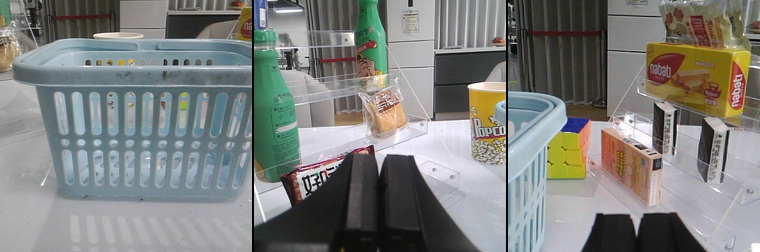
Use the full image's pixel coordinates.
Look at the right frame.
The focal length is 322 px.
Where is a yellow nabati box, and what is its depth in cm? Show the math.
Position in the image: (695, 69)
Edges: (693, 108), (699, 46)
Span in pixels = √((699 - 693)² + (108 - 46)²) = 62 px
Real span ≈ 9.1 cm
Depth = focal length × real span / span in pixels = 322 × 9.1 / 62 = 47.3 cm
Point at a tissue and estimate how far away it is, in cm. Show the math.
Position in the image: (713, 150)
Edges: (709, 181), (716, 118)
Span in pixels = √((716 - 709)² + (181 - 118)²) = 63 px
Real span ≈ 8.3 cm
Depth = focal length × real span / span in pixels = 322 × 8.3 / 63 = 42.4 cm
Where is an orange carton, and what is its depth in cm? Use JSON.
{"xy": [631, 166], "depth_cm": 51.4}
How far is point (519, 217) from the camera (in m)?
0.30
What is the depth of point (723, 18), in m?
0.47
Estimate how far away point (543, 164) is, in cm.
35.0
